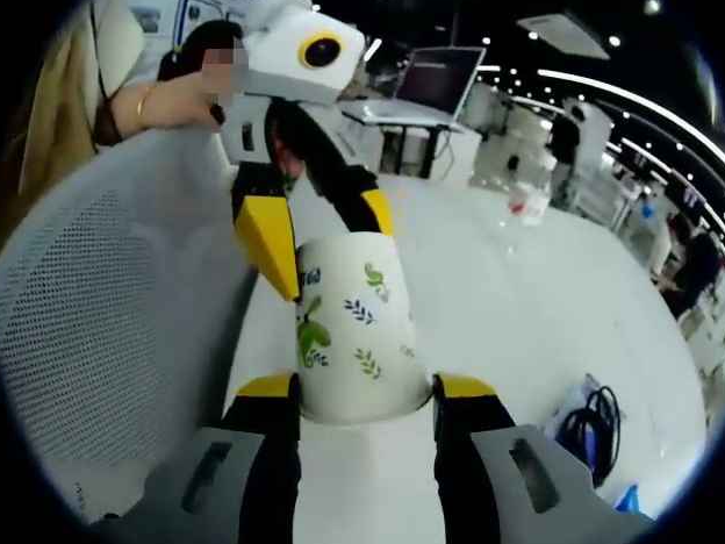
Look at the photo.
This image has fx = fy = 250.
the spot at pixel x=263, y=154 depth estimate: 10.7 centimeters
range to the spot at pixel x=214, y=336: 20.0 centimeters
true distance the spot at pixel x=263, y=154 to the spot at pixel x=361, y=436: 19.3 centimeters
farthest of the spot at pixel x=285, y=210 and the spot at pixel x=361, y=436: the spot at pixel x=361, y=436
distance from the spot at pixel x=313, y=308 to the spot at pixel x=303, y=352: 2.0 centimeters
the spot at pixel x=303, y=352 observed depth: 10.0 centimeters
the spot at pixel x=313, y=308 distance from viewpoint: 10.2 centimeters
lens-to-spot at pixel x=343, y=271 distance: 10.3 centimeters
